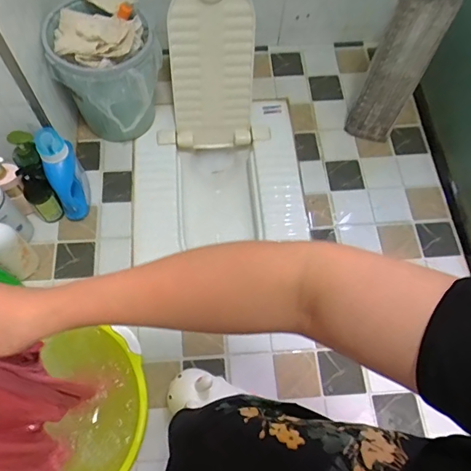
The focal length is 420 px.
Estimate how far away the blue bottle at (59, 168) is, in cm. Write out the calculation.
Edges: (44, 127), (85, 218)
True size ≈ 23.0 cm
Apparent size = √((85 - 44)² + (218 - 127)²) = 100 px
Distance from the camera = focal length × true size / apparent size = 420 × 23.0 / 100 = 96.6 cm
